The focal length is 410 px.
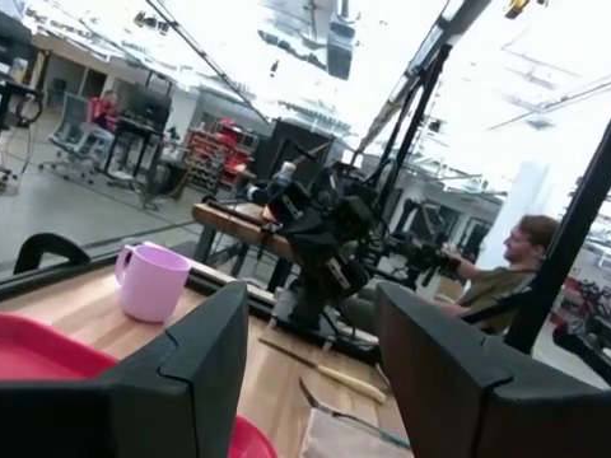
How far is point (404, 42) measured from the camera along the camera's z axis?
4325mm

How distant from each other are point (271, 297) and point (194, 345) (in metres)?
0.841

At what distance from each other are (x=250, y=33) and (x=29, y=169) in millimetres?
3078

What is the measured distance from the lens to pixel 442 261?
1798mm

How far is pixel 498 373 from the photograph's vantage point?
0.205 feet

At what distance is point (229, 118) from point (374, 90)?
74.34 inches

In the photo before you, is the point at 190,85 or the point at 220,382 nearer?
the point at 220,382

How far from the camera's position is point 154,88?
529.6cm

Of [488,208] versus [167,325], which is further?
[488,208]

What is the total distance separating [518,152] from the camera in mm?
4707

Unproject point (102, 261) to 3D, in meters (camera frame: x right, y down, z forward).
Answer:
(-0.352, 0.056, 0.691)

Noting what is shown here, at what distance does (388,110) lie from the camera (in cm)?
480.1

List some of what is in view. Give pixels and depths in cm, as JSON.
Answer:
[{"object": "mug", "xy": [153, 280], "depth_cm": 56.6}]

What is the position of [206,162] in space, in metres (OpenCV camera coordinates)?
(-1.302, -0.876, 5.352)

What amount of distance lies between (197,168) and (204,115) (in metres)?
0.732

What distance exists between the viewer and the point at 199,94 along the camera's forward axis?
538.7 cm

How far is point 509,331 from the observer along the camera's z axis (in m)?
0.741
